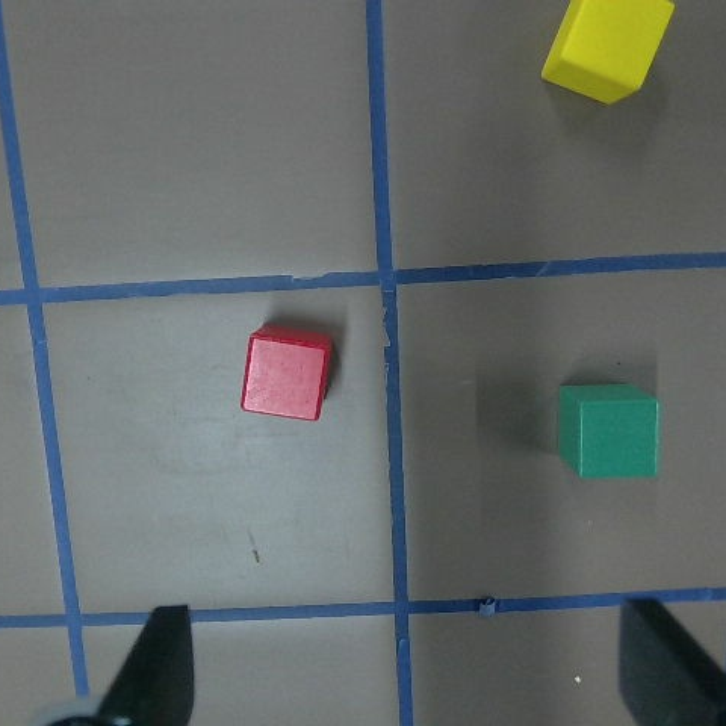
Which side of the image is free of the green block seen at 608,422, right or left?
left

A card covers exactly one half of the image, left or right. Which half must it be if the yellow block seen at 608,38 is hidden?
right

Is it true that the green block seen at 608,422 is anywhere but the left half of the image?
yes

If you scatter-plot the objects' pixel coordinates on matplotlib's default y-up axes without inverting them, which of the yellow block seen at 608,38 or the green block seen at 608,422 is plotted higher?
the green block

If this photo were rotated 90 degrees clockwise, would the yellow block seen at 608,38 end up nearer the bottom or top?
bottom

